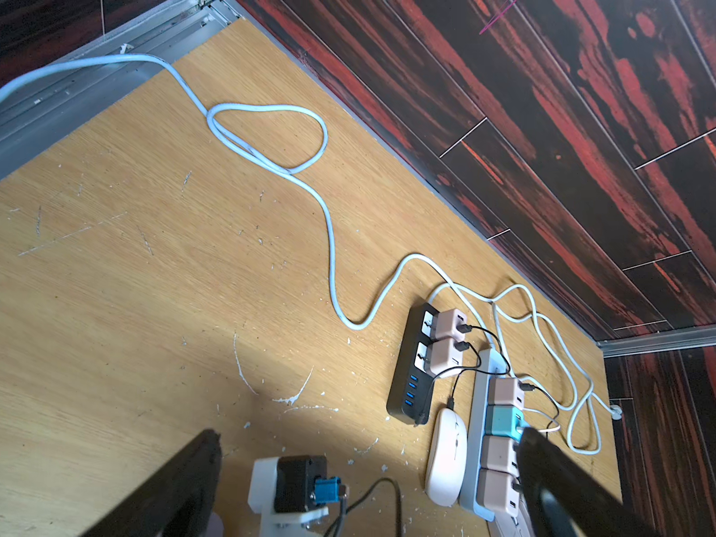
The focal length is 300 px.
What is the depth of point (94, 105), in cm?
32.4
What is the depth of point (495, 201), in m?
0.606
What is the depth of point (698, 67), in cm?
37.0
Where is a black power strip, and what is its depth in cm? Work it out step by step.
Position in the image: (410, 398)
Endpoints: (405, 422), (425, 303)
Apparent size = √((425 − 405)² + (422 − 303)²) = 121 px
Actual size ≈ 16.2 cm
Depth = focal length × actual size / apparent size = 300 × 16.2 / 121 = 40.2 cm
